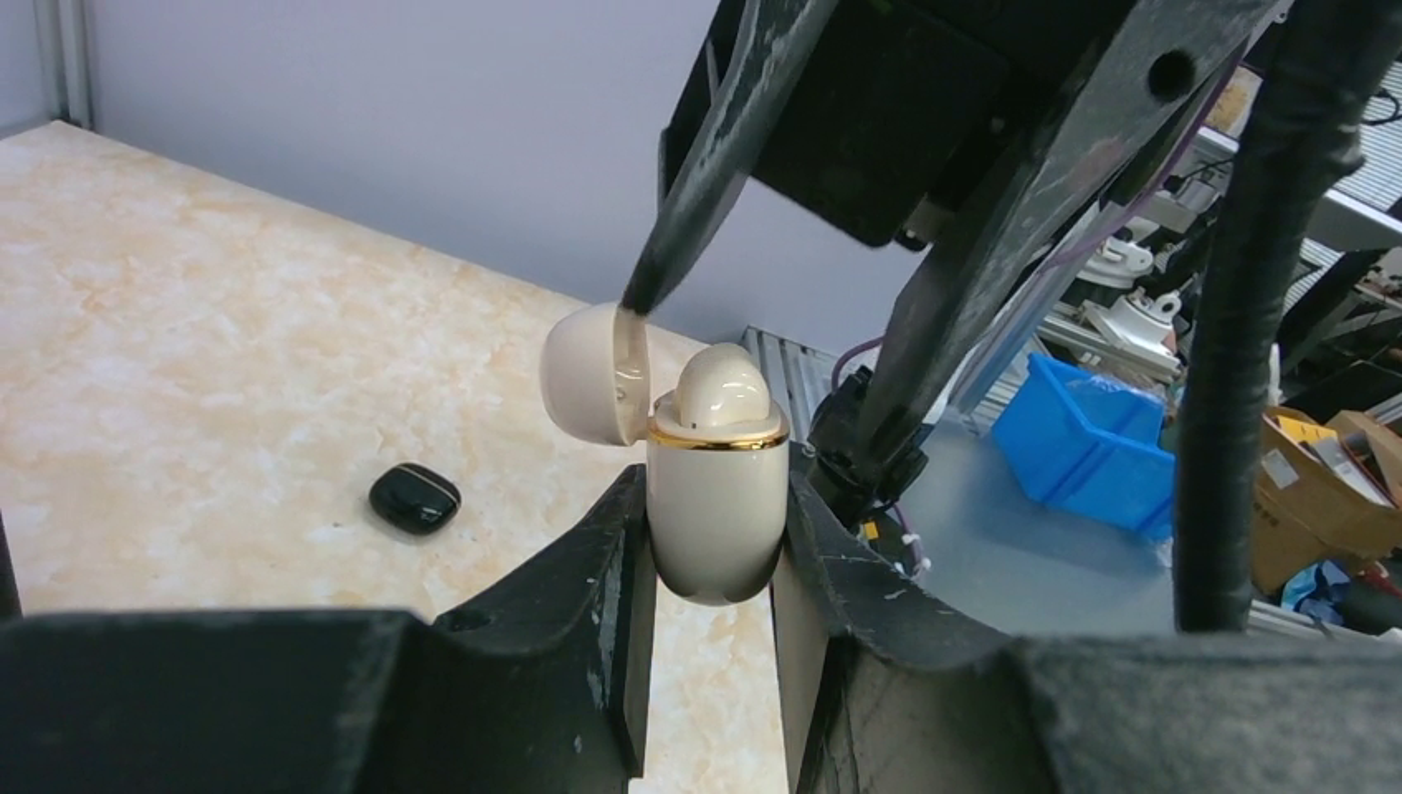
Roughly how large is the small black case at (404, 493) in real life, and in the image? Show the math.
Real span ≈ 5.2 cm
Edges: (379, 479), (450, 519)
Apparent span = √((450 − 379)² + (519 − 479)²) = 81 px
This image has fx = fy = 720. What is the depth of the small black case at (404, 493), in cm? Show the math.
Depth = focal length × real span / apparent span = 720 × 5.2 / 81 = 46.2 cm
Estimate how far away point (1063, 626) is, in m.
0.65
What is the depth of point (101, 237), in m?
0.56
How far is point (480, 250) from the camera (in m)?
0.81
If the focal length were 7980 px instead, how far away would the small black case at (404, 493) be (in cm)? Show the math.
Depth = focal length × real span / apparent span = 7980 × 5.2 / 81 = 512.3 cm
